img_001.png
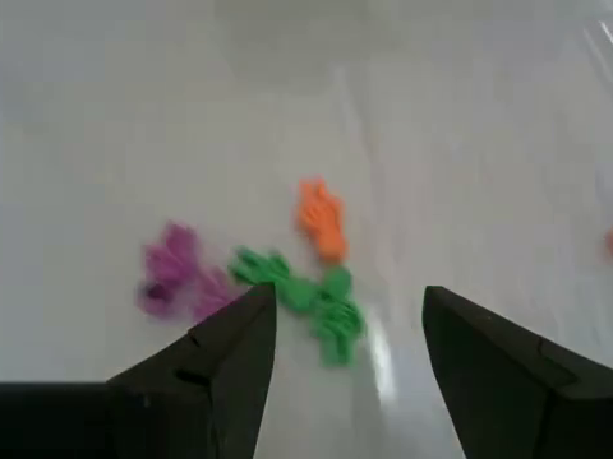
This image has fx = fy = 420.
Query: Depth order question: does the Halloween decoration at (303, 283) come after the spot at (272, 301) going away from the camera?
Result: yes
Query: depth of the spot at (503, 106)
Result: approximately 8.2in
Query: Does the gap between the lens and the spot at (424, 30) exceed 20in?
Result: no
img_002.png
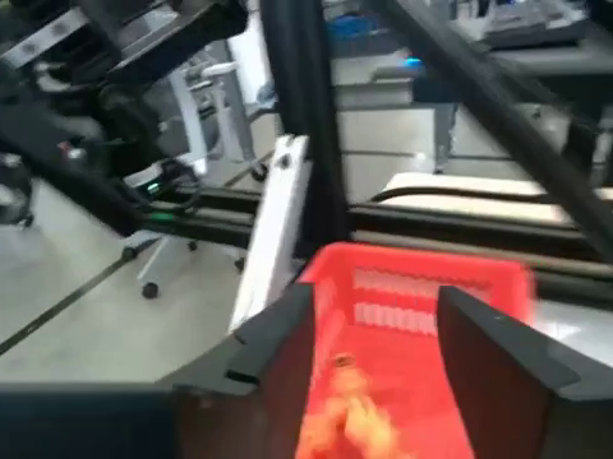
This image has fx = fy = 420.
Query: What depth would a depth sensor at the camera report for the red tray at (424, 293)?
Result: approximately 8.8in
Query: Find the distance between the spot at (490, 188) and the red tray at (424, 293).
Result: approximately 7.3in
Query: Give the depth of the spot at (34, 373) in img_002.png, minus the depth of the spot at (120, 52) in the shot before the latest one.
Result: 49.0in
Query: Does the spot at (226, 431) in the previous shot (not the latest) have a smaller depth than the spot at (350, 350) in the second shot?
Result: yes
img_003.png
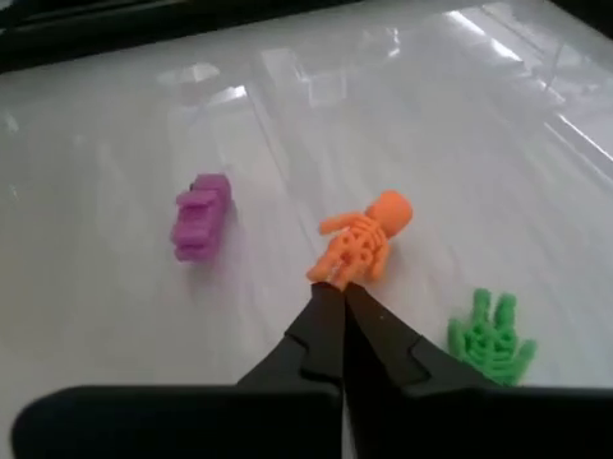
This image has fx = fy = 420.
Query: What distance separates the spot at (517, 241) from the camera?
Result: approximately 6.6in
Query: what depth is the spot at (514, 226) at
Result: approximately 6.8in
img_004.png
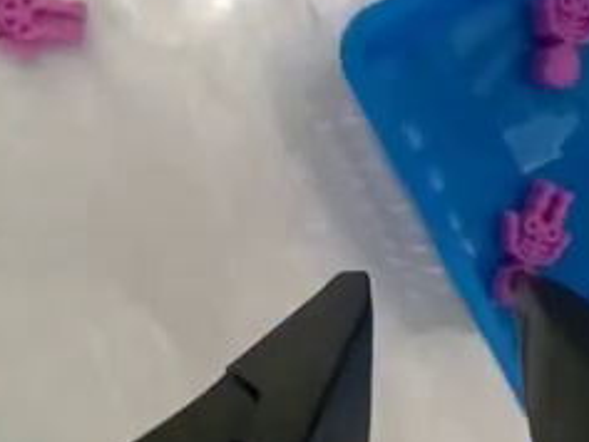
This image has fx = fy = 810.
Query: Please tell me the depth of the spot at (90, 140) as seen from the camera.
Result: approximately 8.1in
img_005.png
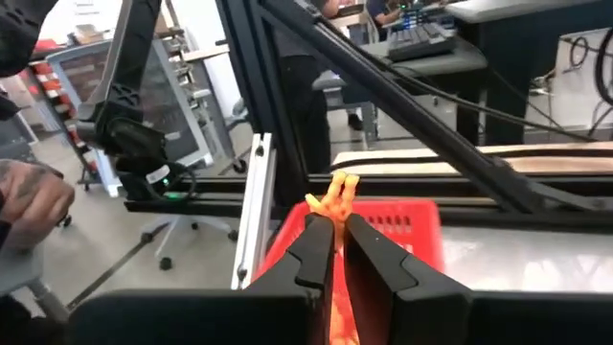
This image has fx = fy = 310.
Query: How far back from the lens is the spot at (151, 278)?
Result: approximately 62.7in
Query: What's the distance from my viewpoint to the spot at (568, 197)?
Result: approximately 9.5in
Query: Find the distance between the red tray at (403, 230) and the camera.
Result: approximately 9.2in
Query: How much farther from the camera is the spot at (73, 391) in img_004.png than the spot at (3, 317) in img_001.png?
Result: 2.3in
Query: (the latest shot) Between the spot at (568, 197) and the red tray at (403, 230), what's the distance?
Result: approximately 5.4in
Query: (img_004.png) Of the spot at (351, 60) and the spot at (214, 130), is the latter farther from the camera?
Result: yes
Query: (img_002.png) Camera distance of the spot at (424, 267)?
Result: approximately 8.6in
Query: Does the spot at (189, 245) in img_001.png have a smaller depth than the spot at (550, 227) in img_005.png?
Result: yes
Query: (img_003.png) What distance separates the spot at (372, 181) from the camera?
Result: approximately 7.8in
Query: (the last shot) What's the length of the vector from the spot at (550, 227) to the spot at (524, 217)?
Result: approximately 0.8in
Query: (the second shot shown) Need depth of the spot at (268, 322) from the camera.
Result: approximately 3.2in
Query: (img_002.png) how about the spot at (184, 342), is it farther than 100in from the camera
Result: no
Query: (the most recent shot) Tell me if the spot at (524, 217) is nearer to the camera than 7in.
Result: no
